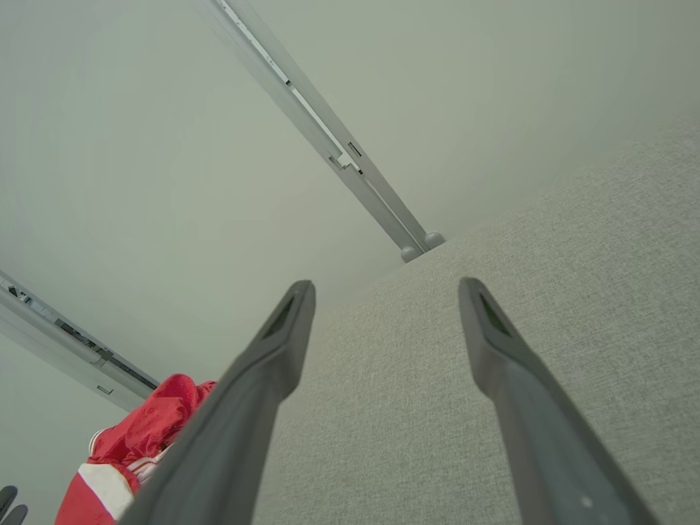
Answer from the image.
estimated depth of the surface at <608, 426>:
18.1 centimetres
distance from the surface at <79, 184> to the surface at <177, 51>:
43.5 centimetres
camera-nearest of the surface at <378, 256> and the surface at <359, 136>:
The surface at <359, 136>
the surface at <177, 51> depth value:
68.9 centimetres
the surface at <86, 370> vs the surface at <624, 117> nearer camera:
The surface at <624, 117>
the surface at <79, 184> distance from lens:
88.8 centimetres
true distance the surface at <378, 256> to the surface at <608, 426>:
69.6 centimetres
